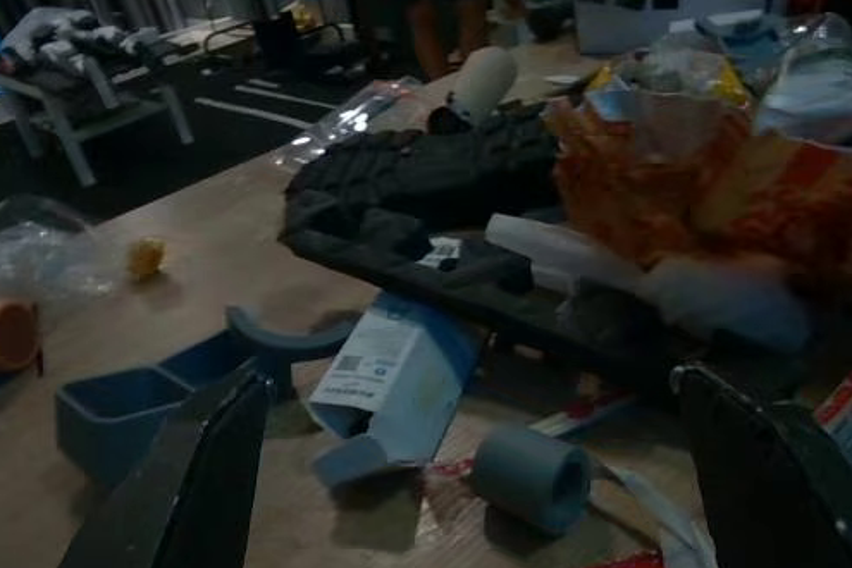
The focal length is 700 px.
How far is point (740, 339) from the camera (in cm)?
26.5
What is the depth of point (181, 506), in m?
0.072
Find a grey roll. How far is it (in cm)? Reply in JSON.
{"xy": [530, 474], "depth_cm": 22.8}
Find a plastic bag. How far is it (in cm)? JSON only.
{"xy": [33, 250], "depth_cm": 44.5}
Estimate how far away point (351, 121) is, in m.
0.569
